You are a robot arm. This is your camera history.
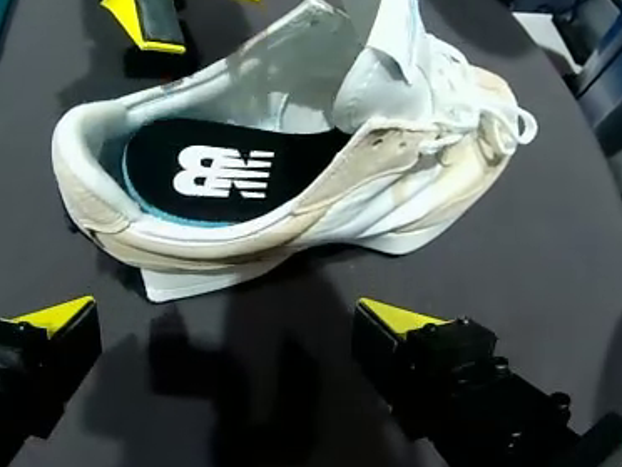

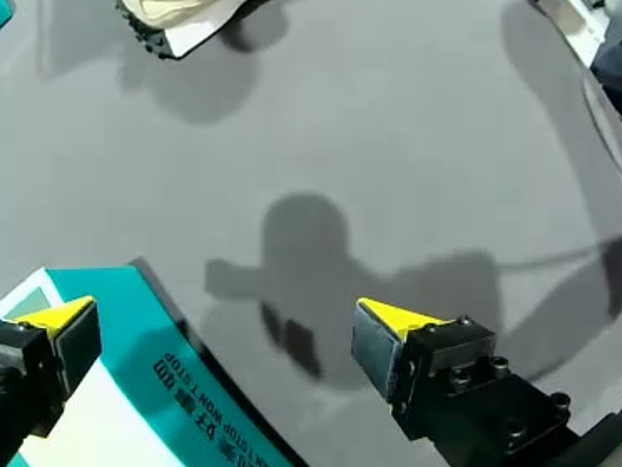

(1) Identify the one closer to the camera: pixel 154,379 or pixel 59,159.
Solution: pixel 154,379
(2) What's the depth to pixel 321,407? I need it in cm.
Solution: 30.4
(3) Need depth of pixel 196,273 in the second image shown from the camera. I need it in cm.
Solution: 29.9
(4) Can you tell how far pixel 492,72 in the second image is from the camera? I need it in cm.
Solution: 34.0
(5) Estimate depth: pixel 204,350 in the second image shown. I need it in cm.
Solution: 29.6
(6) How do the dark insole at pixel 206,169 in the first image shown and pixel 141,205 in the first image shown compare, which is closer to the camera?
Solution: pixel 141,205 in the first image shown
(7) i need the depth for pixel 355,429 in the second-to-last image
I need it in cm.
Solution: 19.4
